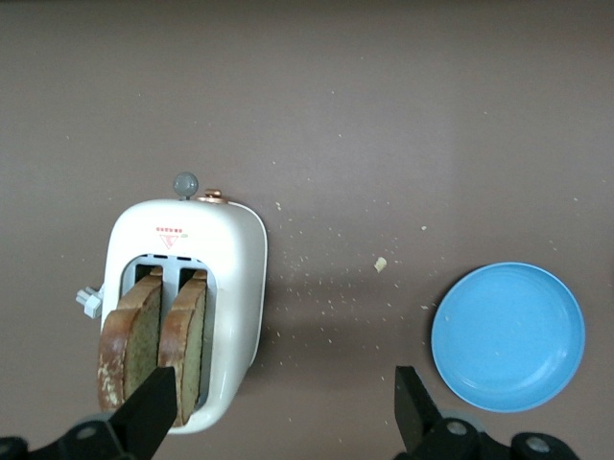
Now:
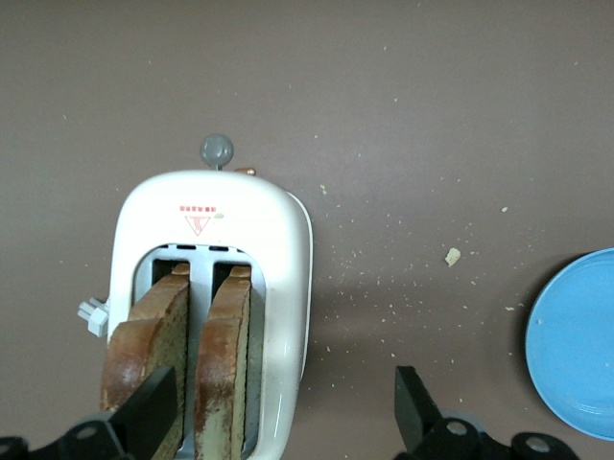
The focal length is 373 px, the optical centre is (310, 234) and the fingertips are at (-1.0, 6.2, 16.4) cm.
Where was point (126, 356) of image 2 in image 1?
[115, 332]
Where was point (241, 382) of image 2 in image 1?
[195, 353]
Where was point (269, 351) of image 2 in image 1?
[217, 332]
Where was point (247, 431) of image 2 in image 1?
[202, 390]
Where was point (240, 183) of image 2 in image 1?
[201, 212]
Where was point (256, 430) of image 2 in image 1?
[207, 389]
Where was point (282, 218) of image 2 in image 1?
[231, 239]
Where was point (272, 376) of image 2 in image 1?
[220, 350]
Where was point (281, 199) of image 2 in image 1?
[232, 224]
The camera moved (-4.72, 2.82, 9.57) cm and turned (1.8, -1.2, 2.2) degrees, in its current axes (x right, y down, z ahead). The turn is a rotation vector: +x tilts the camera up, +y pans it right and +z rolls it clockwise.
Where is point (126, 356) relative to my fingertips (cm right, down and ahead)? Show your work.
In image 1: (115, 332)
Lens distortion: small
Corrected for the turn = (115, 332) rotated by (-1.8, 1.2, -2.2) degrees = (127, 351)
Disparity in y = 351 - 356 = -5 px, too small to triangulate
Estimated depth ~ 17.9 cm
Right of the camera = (x - centre x) * depth / focal length = (126 - 310) * 17.9 / 373 = -8.8 cm
Down from the camera = (y - centre y) * depth / focal length = (356 - 234) * 17.9 / 373 = 5.9 cm
Offset = (right, down, depth) - fingertips = (-8.8, 5.9, 17.9) - (-1.0, 6.2, 16.4) = (-7.8, -0.3, 1.5) cm
Would closing now pinch that exact spot? no
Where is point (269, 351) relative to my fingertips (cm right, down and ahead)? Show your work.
In image 1: (217, 332)
Lens distortion: small
Corrected for the turn = (217, 332) rotated by (-1.8, 1.2, -2.2) degrees = (229, 347)
Disparity in x = 229 - 269 = -40 px
Pixels from centre = 229 - 310 = -81 px
Depth = (focal length * move right - pixels from centre * move ahead) / disparity = (373 * (-4.72) - (-81) * 9.57) / (-40) = (-1760.56 - (-775.17)) / (-40) = -985.39 / (-40) = 24.6 cm
Right of the camera = (x - centre x) * depth / focal length = (269 - 310) * 24.6 / 373 = -2.7 cm
Down from the camera = (y - centre y) * depth / focal length = (351 - 234) * 24.6 / 373 = 7.7 cm
Offset = (right, down, depth) - fingertips = (-2.7, 7.7, 24.6) - (-1.0, 6.2, 16.4) = (-1.7, 1.5, 8.2) cm
Would closing now pinch that exact spot? no
